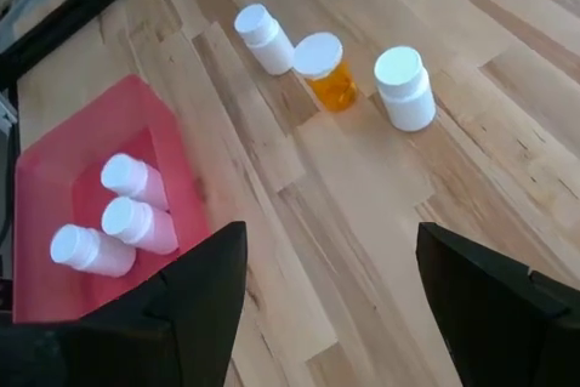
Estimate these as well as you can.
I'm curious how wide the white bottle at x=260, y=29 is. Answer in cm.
Just about 3.8 centimetres.
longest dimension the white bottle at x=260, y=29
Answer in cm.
Looks like 7.5 centimetres.
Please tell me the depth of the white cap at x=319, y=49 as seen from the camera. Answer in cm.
It's 34.1 centimetres away.
